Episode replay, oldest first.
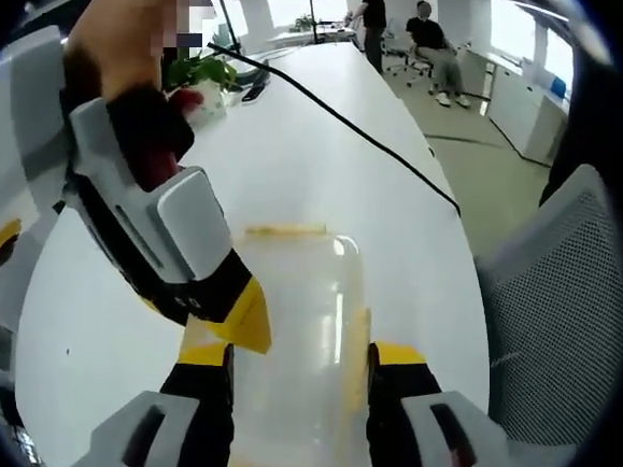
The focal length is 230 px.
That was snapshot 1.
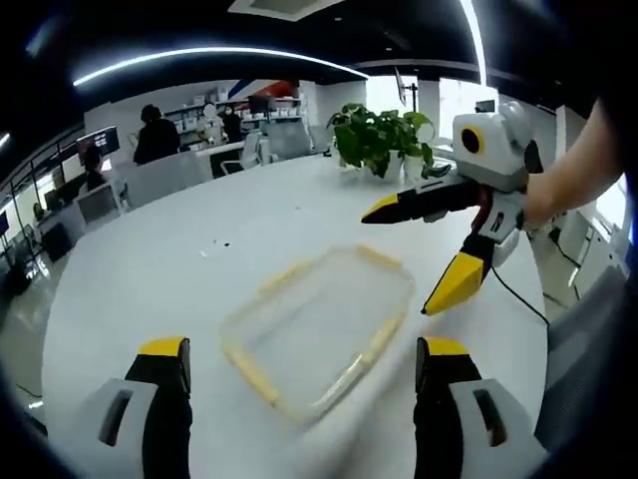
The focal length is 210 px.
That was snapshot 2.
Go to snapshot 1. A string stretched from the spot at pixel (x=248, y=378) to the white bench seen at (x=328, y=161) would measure 0.305 meters.
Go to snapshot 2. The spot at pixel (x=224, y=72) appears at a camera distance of 3.504 meters.
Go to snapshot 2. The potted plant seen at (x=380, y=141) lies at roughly 0.595 meters from the camera.
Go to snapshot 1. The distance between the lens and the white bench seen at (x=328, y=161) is 0.338 meters.
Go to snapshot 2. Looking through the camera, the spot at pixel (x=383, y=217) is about 0.231 meters away.
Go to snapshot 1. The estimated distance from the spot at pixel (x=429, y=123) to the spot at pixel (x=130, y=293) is 2.450 meters.
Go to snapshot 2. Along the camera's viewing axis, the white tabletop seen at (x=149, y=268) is 0.325 meters out.
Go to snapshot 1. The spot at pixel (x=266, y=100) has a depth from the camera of 0.553 meters.
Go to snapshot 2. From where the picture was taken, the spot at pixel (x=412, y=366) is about 0.177 meters away.
